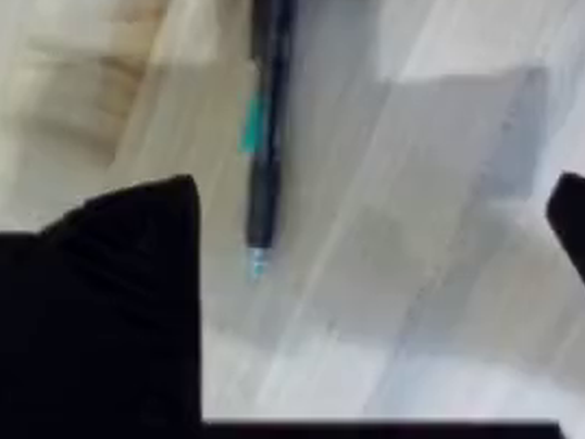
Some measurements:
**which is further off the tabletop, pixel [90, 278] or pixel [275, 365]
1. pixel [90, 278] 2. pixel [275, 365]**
1

